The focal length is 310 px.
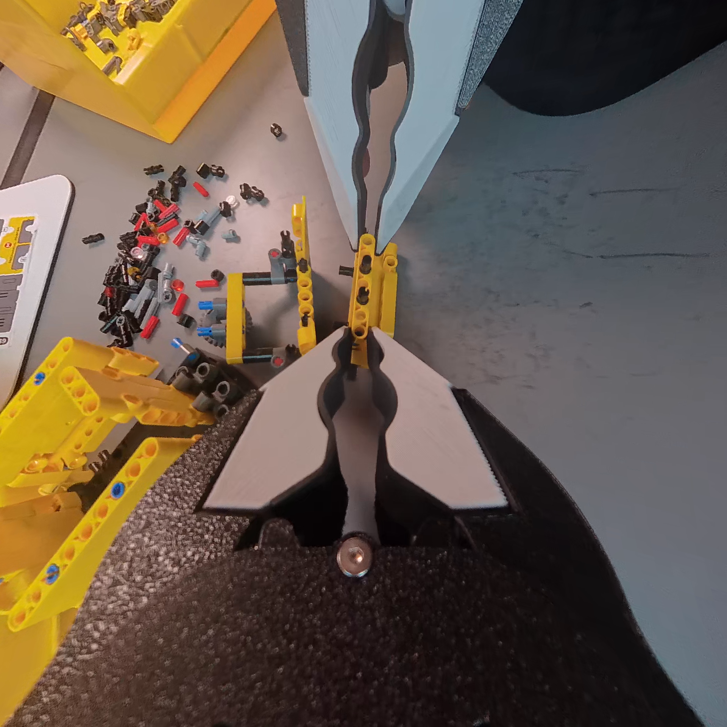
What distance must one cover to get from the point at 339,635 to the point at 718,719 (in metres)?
0.160

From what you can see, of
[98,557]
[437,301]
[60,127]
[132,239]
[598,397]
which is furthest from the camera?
[60,127]

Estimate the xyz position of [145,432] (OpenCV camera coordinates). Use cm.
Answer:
(-11.4, 3.6, 16.0)

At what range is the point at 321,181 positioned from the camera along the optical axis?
0.208 m

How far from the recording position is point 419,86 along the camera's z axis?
116 mm

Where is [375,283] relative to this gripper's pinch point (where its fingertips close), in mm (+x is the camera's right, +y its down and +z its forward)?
(6, -28, 8)

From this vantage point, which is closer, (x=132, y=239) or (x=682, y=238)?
(x=682, y=238)

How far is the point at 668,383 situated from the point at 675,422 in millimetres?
16

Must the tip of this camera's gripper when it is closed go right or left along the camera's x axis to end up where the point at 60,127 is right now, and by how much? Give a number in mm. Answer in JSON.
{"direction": "left", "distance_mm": 305}

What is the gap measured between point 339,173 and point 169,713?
162mm

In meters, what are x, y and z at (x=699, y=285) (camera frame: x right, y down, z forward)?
(0.152, -0.035, 0.138)

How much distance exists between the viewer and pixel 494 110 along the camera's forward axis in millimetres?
189

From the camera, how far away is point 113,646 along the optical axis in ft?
0.141

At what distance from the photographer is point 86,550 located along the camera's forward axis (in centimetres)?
9.7

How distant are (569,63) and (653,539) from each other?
233 millimetres

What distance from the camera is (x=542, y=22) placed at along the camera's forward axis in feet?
0.562

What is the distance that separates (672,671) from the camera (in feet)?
0.357

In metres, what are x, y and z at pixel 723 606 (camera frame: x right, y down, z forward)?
(0.130, 0.087, 0.110)

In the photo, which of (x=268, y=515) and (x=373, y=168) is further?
(x=373, y=168)

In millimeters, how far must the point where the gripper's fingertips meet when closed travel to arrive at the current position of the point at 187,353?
91

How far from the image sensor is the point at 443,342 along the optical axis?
0.525 feet

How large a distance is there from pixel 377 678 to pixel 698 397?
0.543ft

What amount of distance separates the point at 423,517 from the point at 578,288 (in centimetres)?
14.3

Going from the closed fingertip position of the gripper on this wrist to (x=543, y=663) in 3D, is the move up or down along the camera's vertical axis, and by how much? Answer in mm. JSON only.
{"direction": "down", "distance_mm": 55}

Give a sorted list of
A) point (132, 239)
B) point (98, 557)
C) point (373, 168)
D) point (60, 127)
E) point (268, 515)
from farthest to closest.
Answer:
1. point (60, 127)
2. point (132, 239)
3. point (373, 168)
4. point (98, 557)
5. point (268, 515)

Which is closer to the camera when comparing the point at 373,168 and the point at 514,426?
the point at 514,426

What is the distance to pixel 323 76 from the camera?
0.119 metres
